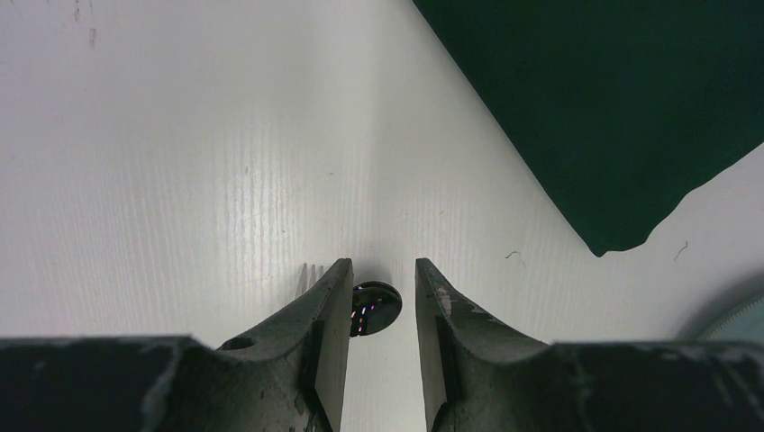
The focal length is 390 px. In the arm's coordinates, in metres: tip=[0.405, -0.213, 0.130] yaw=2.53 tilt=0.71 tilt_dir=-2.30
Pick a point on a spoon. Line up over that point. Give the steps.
Spoon: pixel (375, 310)
Where the gripper would land: (367, 214)
Offset right in the picture: about 0.004 m
Offset up in the picture: about -0.062 m
Picture right, in the arm's axes = (cos(yaw), sin(yaw)) = (cos(2.53), sin(2.53)) = (-0.819, 0.574)
Picture up, in the arm's axes = (-sin(yaw), cos(yaw)) = (-0.574, -0.819)
Move = offset right * picture right + offset up * picture up = 0.004 * (-0.819, 0.574) + (-0.062) * (-0.574, -0.819) = (0.032, 0.053) m
Target = tip + move = (0.405, -0.213) + (0.032, 0.053) = (0.437, -0.160) m
Length of the move = sqrt(0.032^2 + 0.053^2) = 0.062 m
Already lined up (within 0.02 m)? 0.062 >= 0.02, so no
